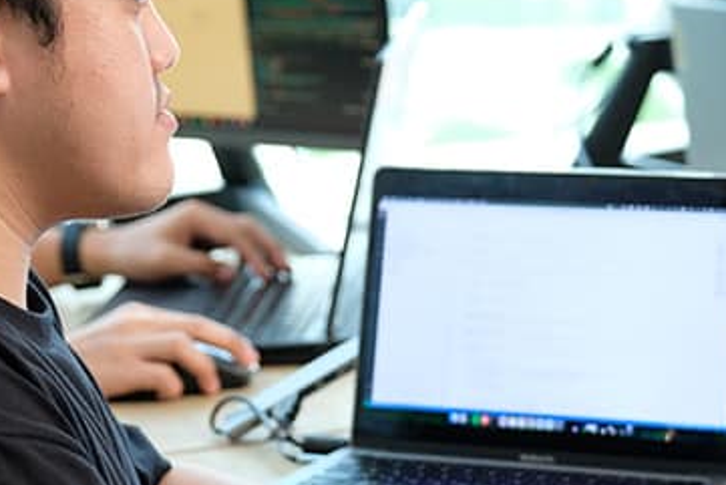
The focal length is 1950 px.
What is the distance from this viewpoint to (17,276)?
1265 mm

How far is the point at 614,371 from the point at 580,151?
69 centimetres

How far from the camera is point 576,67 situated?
3.28 meters

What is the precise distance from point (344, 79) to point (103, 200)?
109 cm

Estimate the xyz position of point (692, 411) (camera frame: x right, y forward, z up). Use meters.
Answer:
(0.27, 1.58, -0.14)

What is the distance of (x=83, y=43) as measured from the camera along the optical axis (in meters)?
1.21

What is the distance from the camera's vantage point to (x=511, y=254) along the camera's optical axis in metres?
1.66

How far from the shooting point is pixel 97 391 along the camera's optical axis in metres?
1.35

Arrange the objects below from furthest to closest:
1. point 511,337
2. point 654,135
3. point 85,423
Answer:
point 654,135 → point 511,337 → point 85,423

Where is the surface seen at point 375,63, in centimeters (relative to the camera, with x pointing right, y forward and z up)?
(1, 229, 21)

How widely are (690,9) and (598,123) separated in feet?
0.58

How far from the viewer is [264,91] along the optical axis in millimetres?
2418

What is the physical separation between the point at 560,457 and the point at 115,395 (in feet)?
1.70

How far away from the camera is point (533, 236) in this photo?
165cm

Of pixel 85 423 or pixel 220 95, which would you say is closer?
pixel 85 423

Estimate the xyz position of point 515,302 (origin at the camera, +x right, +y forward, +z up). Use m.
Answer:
(0.13, 1.65, -0.05)

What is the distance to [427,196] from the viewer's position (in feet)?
5.55

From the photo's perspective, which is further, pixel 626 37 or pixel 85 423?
pixel 626 37

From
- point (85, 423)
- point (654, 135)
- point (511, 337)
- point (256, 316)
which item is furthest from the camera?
point (654, 135)

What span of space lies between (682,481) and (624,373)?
10 centimetres

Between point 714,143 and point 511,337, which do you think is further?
point 714,143

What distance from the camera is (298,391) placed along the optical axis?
185 cm

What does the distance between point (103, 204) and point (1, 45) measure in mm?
140
